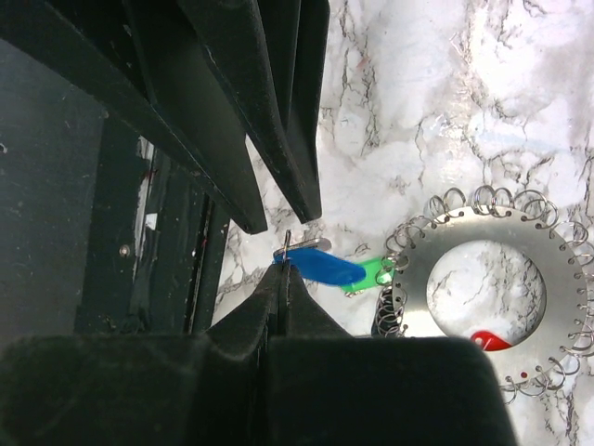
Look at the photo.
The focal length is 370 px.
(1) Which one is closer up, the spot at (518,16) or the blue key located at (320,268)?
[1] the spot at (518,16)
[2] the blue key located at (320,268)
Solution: [2]
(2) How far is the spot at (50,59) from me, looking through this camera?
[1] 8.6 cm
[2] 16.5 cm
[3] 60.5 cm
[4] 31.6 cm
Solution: [1]
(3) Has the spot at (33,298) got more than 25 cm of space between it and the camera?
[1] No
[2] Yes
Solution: [2]
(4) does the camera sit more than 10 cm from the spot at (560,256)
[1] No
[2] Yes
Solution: [2]
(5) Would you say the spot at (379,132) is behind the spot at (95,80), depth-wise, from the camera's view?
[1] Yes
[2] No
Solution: [1]
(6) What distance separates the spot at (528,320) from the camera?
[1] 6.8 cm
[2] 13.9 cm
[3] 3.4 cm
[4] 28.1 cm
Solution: [4]
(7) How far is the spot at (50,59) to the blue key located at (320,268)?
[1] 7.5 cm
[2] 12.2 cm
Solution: [2]
